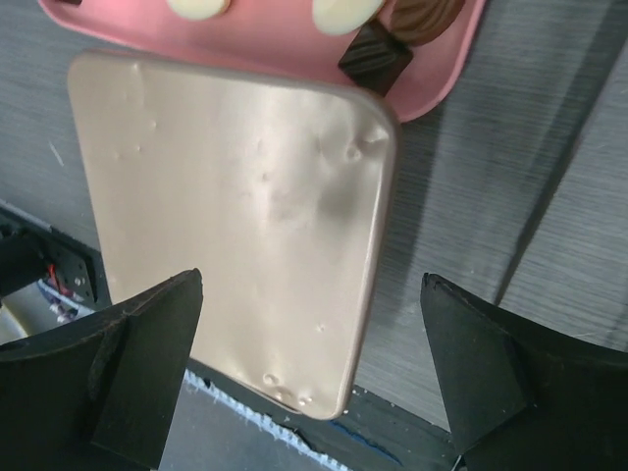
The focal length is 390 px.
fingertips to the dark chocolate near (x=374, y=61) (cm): 10.6
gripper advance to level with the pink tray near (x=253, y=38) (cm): 14.0
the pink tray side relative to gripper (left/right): left
